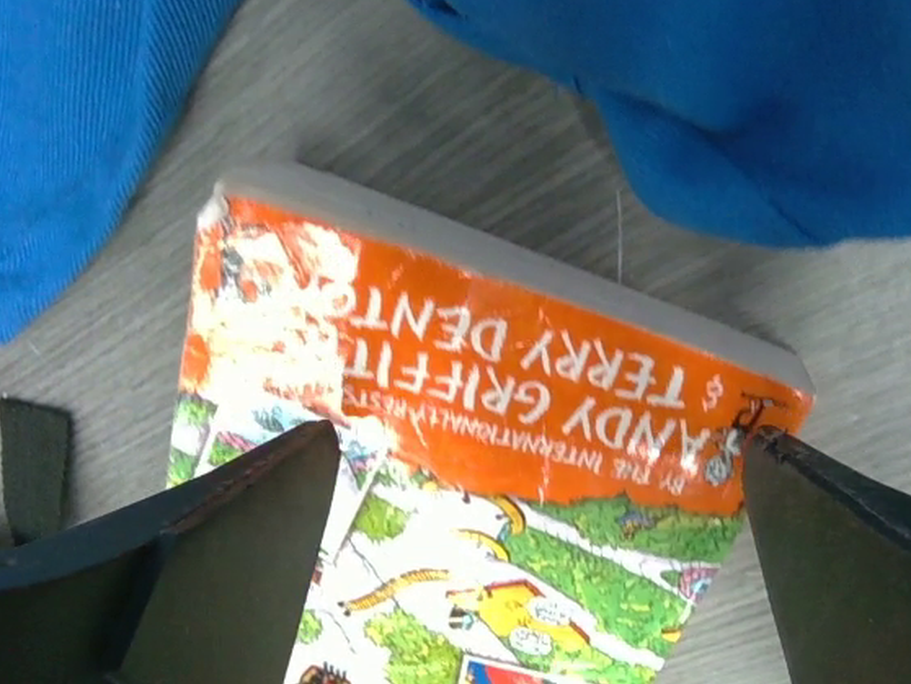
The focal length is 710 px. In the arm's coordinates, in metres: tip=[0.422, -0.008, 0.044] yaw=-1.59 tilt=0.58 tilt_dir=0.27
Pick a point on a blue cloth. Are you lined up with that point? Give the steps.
Blue cloth: at (35, 53)
Spot straight below the gripper: (535, 438)
Error right in the image ≈ -0.121 m
Error up in the image ≈ 0.080 m
Image right, in the arm's axes = (cos(yaw), sin(yaw)) = (cos(-1.59), sin(-1.59)) = (-0.019, -1.000)
Image up, in the arm's axes = (-sin(yaw), cos(yaw)) = (1.000, -0.019)
Move = error right × image right + error up × image up = -0.121 × (-0.019, -1.000) + 0.080 × (1.000, -0.019) = (0.082, 0.119) m
Goal = tip + move = (0.422, -0.008) + (0.082, 0.119) = (0.504, 0.111) m
Length of the move = √(0.082² + 0.119²) = 0.145 m
Lined up (within 0.02 m)? 0.145 ≥ 0.02, so no
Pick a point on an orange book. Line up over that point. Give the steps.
Orange book: at (544, 404)
Spot straight below the gripper: (535, 438)
Error right in the image ≈ 0.002 m
Error up in the image ≈ 0.008 m
Image right, in the arm's axes = (cos(yaw), sin(yaw)) = (cos(-1.59), sin(-1.59)) = (-0.019, -1.000)
Image up, in the arm's axes = (-sin(yaw), cos(yaw)) = (1.000, -0.019)
Move = error right × image right + error up × image up = 0.002 × (-0.019, -1.000) + 0.008 × (1.000, -0.019) = (0.008, -0.002) m
Goal = tip + move = (0.422, -0.008) + (0.008, -0.002) = (0.430, -0.010) m
Length of the move = √(0.008² + (-0.002)²) = 0.008 m
Lined up to begin with (within 0.02 m)? 0.008 < 0.02, so yes
